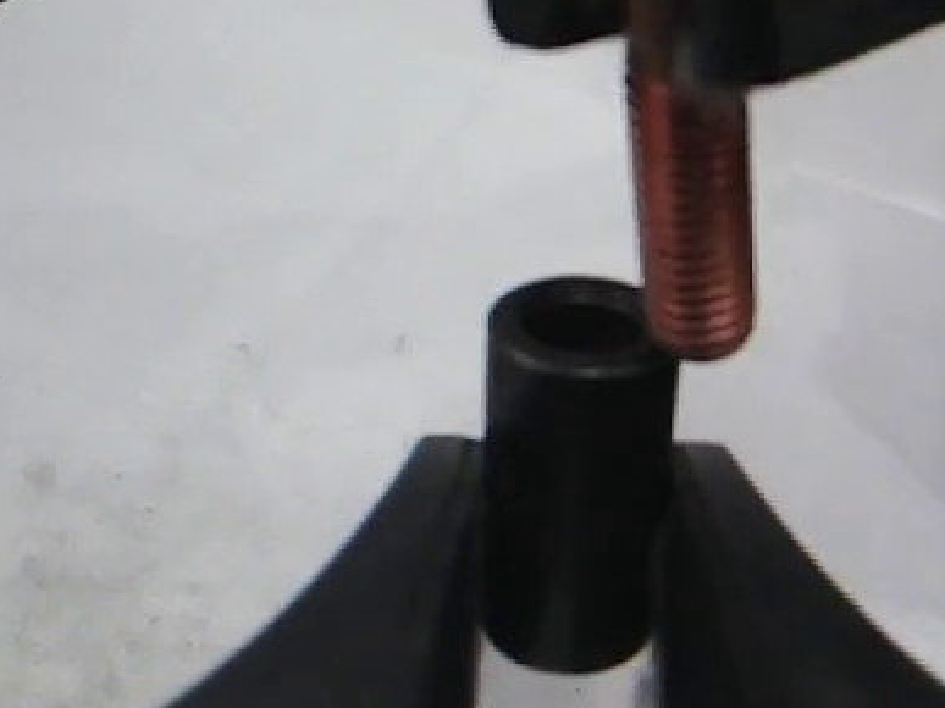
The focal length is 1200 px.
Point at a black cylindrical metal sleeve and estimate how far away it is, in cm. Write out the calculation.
Location: (579, 435)
Edge pixels: (572, 673), (585, 280)
Span in the image = √((585 - 572)² + (673 - 280)²) = 393 px
True span ≈ 3.8 cm
Depth = focal length · true span / span in the image = 1200 · 3.8 / 393 = 11.6 cm
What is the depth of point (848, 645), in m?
0.081
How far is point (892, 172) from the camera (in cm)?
73.6
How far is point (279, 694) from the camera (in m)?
0.073
